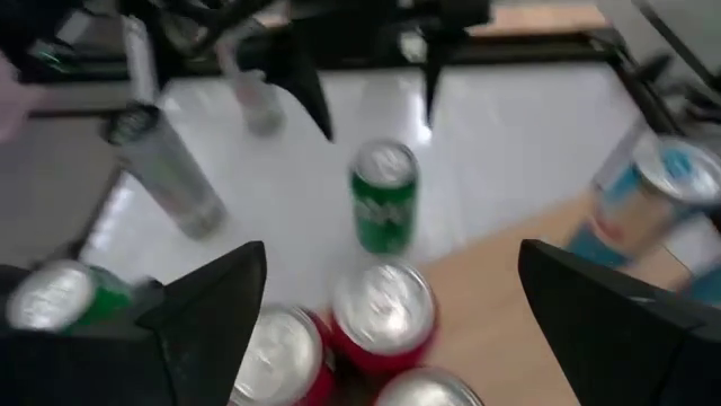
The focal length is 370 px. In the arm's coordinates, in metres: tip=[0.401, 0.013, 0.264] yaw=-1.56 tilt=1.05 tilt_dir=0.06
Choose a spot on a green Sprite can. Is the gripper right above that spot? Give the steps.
Green Sprite can: pixel (71, 293)
Going straight down, the gripper lands at: (395, 363)
Gap right in the picture ~ -0.237 m
Gap up in the picture ~ 0.062 m
Picture right, in the arm's axes = (cos(yaw), sin(yaw)) = (cos(-1.56), sin(-1.56)) = (0.011, -1.000)
Picture up, in the arm's axes = (-sin(yaw), cos(yaw)) = (1.000, 0.011)
Move = gap right * picture right + gap up * picture up = -0.237 * (0.011, -1.000) + 0.062 * (1.000, 0.011) = (0.059, 0.238) m
Goal = tip + move = (0.401, 0.013) + (0.059, 0.238) = (0.460, 0.251) m
Length of the move = sqrt(0.059**2 + 0.238**2) = 0.245 m
Lined up (within 0.02 m)? 0.245 >= 0.02, so no
